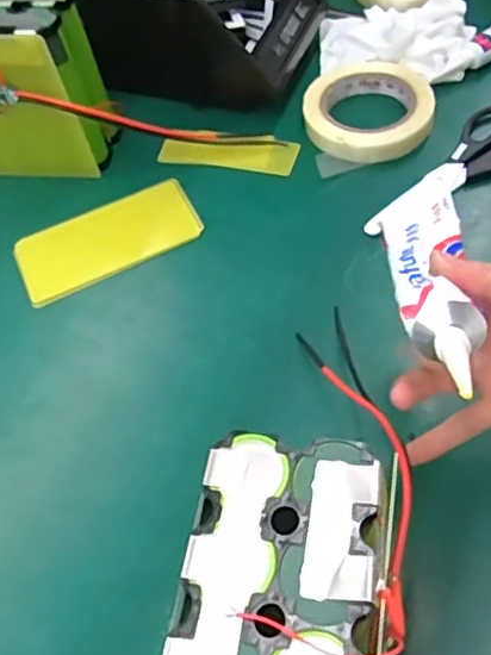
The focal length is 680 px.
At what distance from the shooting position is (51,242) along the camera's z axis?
54.8cm

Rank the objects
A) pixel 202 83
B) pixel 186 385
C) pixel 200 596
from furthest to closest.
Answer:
pixel 202 83 → pixel 186 385 → pixel 200 596

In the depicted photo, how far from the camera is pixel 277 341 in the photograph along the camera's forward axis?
0.48m

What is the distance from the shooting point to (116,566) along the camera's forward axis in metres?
0.41

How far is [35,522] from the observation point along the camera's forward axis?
0.43 meters

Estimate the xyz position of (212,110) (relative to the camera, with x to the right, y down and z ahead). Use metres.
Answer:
(-0.030, -0.204, 0.619)

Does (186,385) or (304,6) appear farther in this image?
(304,6)

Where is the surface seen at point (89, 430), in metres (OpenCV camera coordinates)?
(-0.100, 0.065, 0.458)

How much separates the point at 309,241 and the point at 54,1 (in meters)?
0.26

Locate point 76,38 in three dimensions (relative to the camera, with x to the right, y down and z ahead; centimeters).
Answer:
(-13.1, -22.6, 51.8)

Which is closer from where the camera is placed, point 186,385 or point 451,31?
point 186,385

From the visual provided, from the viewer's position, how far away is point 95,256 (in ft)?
1.78

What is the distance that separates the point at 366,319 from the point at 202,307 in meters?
0.12

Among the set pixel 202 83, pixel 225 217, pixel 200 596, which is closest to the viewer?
pixel 200 596

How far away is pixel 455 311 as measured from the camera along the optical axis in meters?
0.28

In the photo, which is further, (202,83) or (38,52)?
(202,83)

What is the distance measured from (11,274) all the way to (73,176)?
10.9 cm

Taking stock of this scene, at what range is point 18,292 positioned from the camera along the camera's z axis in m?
0.53

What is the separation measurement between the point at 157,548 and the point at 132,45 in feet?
1.38

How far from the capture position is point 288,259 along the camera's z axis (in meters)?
0.52

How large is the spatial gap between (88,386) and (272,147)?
10.01 inches

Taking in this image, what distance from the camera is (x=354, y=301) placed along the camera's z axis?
0.49 m

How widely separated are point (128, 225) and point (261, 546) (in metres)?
0.35
